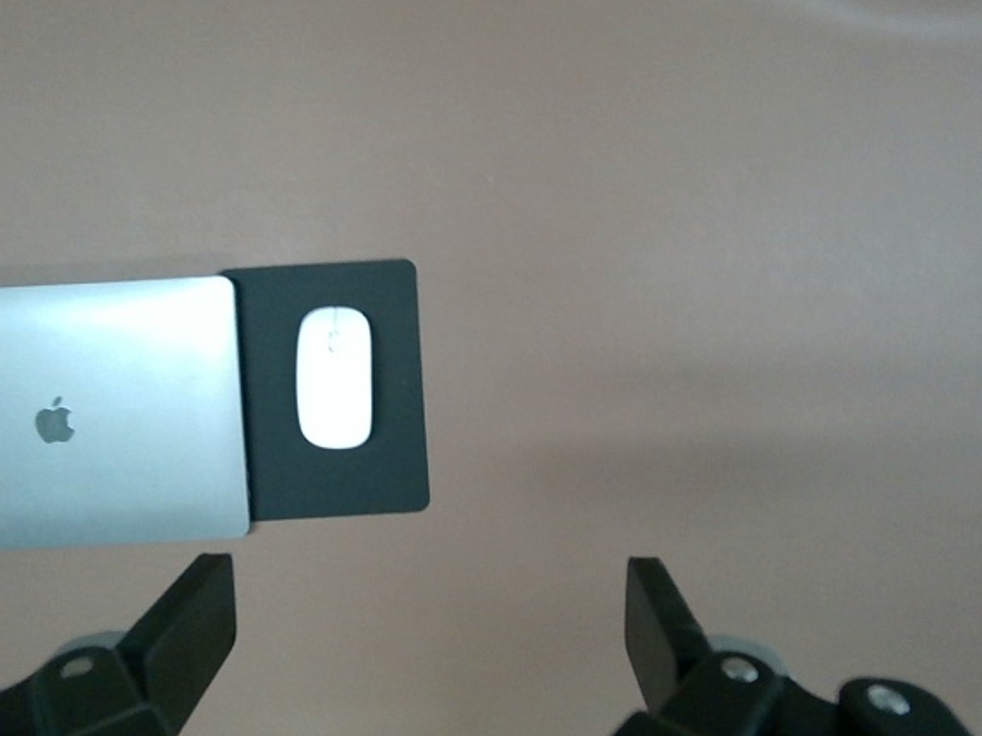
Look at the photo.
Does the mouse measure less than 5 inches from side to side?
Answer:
yep
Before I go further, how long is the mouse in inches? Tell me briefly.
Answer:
4.5 inches, roughly.
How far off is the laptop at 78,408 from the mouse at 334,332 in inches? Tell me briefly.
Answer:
Somewhere around 8.5 inches.
